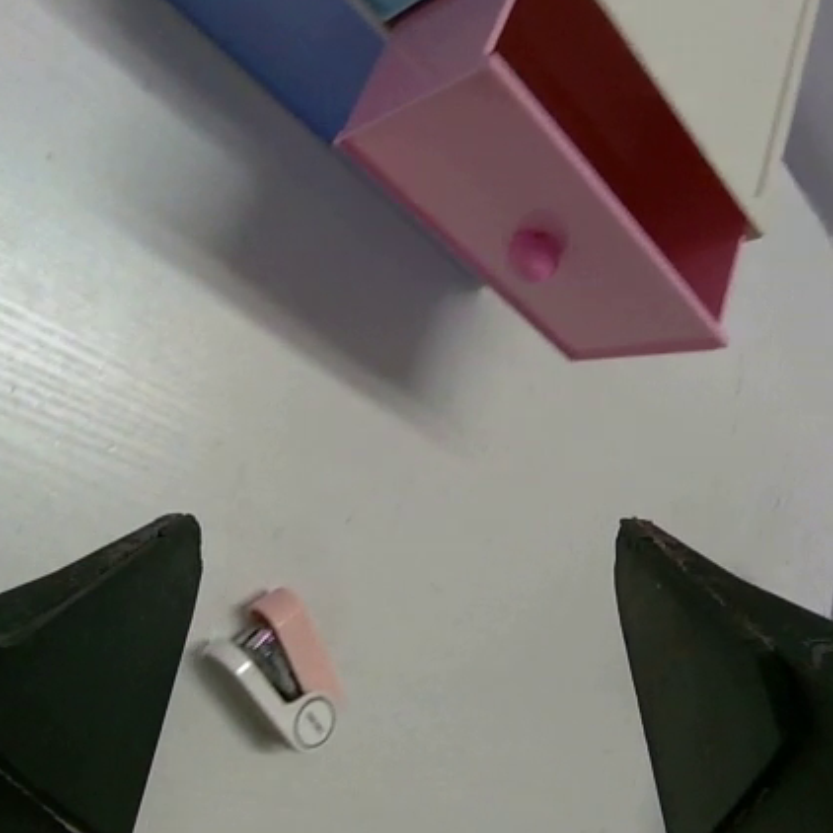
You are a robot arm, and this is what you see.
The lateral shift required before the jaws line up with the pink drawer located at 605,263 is 67 mm right.
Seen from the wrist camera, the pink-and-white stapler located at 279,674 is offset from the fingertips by 58 mm left.
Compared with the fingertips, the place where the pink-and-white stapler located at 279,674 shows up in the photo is lower.
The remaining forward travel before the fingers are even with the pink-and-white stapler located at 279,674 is 48 mm.
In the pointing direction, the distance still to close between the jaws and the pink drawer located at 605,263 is 149 mm.
